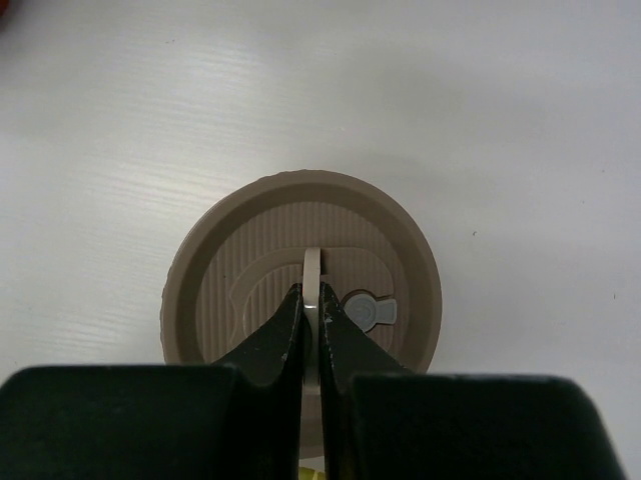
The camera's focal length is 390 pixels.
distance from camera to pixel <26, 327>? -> 234 mm
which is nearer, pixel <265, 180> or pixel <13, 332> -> Pixel <265, 180>
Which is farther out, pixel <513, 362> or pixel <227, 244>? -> Pixel <513, 362>
